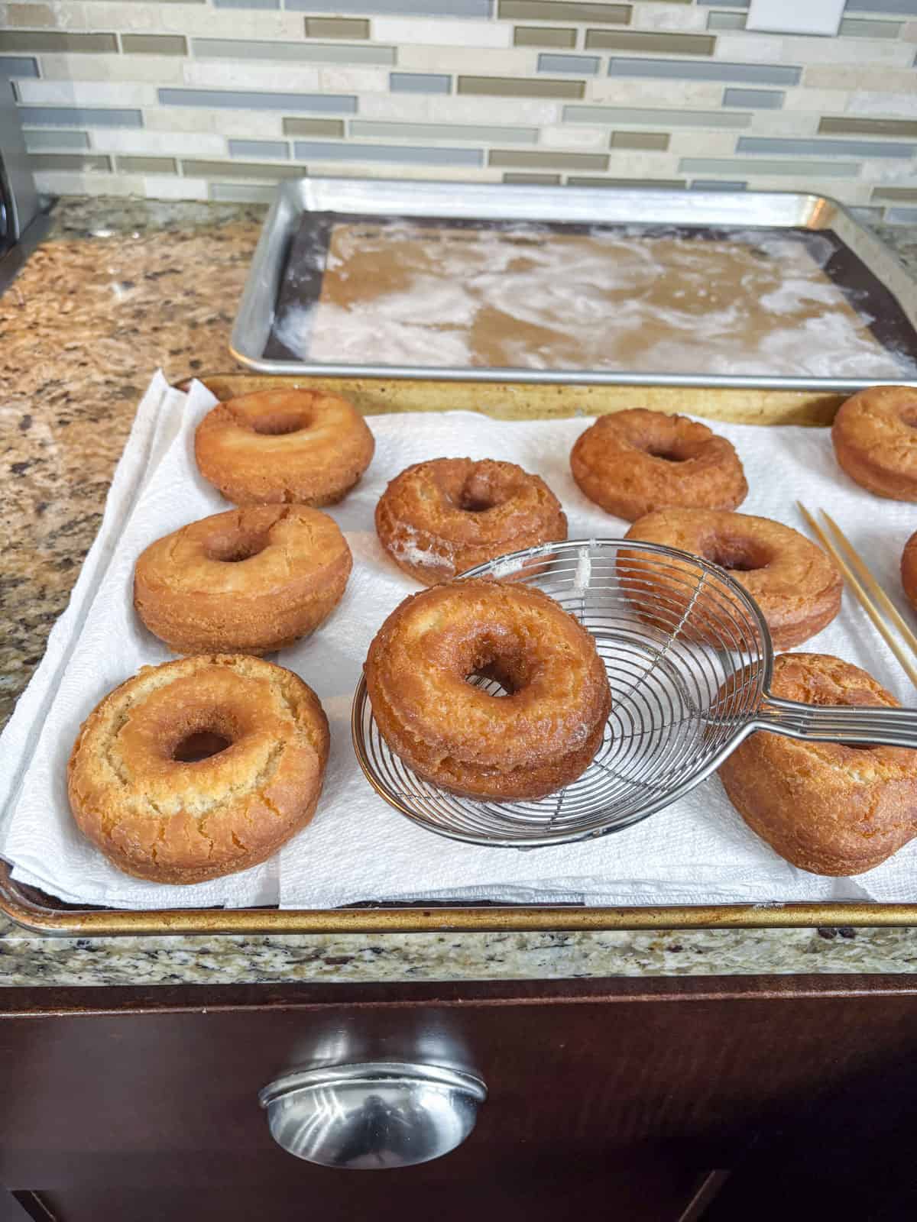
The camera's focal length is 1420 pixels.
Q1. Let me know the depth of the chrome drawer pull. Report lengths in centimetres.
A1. The chrome drawer pull has a depth from the camera of 54.6 centimeters.

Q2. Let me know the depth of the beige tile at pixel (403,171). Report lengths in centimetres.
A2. The beige tile at pixel (403,171) has a depth from the camera of 97.9 centimeters.

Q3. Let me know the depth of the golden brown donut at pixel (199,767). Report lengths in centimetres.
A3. The golden brown donut at pixel (199,767) has a depth from the camera of 51.8 centimeters.

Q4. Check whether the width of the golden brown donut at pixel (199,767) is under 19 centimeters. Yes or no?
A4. Yes.

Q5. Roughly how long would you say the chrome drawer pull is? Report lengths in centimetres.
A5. Based on the photo, the length of the chrome drawer pull is estimated at 8.1 centimeters.

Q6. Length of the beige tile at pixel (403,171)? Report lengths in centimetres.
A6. Tip to tip, the beige tile at pixel (403,171) measures about 13.1 centimeters.

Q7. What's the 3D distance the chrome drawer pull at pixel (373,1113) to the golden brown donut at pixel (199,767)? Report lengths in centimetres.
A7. The straight-line distance between the chrome drawer pull at pixel (373,1113) and the golden brown donut at pixel (199,767) is 15.2 centimeters.

